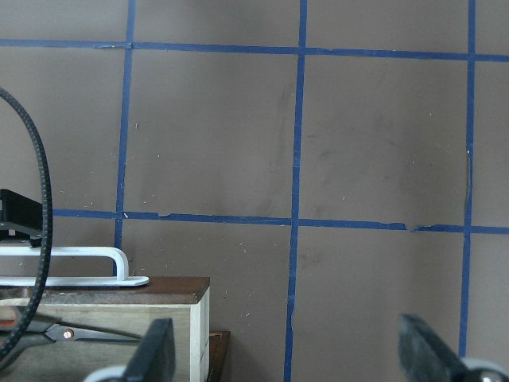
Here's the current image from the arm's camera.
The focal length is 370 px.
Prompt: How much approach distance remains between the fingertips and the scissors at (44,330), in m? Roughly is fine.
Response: 0.19 metres

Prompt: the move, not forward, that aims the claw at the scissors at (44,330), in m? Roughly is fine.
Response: left 0.22 metres / down 0.10 metres

